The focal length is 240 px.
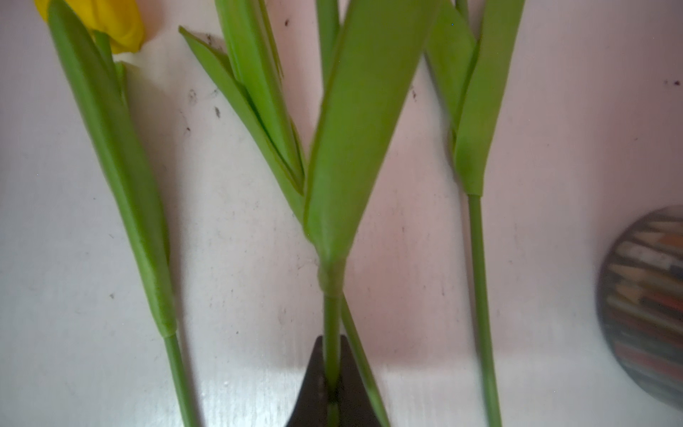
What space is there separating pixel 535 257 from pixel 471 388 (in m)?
0.062

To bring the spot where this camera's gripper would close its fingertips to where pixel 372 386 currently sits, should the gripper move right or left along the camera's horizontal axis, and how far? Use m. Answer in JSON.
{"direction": "right", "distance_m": 0.019}

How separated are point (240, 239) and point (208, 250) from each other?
16 mm

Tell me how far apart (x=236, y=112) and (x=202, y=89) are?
21 mm

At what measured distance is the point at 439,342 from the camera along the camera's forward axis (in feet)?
0.355

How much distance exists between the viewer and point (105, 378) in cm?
11.2

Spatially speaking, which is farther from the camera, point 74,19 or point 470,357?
point 470,357

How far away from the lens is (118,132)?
0.094m

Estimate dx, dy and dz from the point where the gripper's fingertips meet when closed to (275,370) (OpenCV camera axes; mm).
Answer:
(-26, 17, 15)

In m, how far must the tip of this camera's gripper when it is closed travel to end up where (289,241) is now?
0.047

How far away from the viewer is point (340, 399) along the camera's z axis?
6.5 cm

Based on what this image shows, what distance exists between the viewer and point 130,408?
11.0 cm

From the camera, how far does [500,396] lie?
106 mm

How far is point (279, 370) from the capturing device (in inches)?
4.32

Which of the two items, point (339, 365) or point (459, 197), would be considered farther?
point (459, 197)

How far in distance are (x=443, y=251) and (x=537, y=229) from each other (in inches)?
1.74

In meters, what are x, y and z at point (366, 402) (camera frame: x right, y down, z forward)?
(0.010, 0.046, 0.063)

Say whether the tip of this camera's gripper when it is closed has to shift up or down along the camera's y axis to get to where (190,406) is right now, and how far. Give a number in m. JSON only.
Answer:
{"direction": "down", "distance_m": 0.033}

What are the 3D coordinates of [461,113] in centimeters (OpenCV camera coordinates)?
(5.6, -3.9, 10.1)

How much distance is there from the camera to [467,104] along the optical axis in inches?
3.95

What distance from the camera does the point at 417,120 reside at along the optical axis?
0.115 meters

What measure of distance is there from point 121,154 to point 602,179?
209 millimetres

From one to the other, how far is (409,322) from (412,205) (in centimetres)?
5.0

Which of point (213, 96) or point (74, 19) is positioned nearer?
point (74, 19)

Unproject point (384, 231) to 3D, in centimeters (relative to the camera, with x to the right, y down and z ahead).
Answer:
(2.5, 0.8, 11.2)
